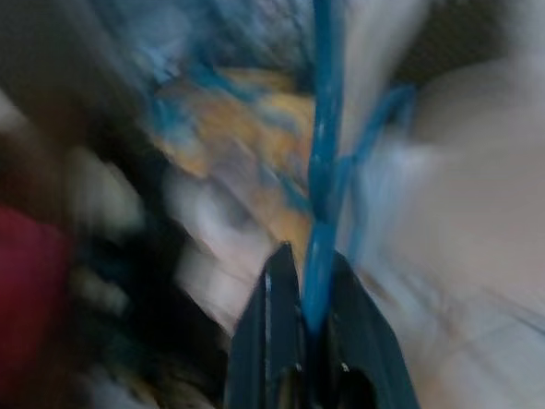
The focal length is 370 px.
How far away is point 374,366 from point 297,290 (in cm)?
2.1

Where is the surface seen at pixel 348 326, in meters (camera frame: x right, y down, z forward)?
(0.015, 0.023, 0.072)

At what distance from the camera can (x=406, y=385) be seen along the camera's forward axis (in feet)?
0.213

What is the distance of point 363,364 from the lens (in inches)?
2.60

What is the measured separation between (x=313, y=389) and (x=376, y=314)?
0.064 ft

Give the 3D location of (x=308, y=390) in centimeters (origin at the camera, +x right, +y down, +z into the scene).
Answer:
(0.7, 3.6, 7.2)

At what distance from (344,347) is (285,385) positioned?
0.042 ft

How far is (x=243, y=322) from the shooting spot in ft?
0.242

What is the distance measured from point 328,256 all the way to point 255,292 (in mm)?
17

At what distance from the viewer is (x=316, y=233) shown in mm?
82

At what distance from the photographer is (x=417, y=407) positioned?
6.2 cm

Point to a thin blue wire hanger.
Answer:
(322, 173)

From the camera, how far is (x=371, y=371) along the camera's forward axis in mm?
65

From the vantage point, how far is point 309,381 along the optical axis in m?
0.074

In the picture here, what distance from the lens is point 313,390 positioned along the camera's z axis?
0.073m
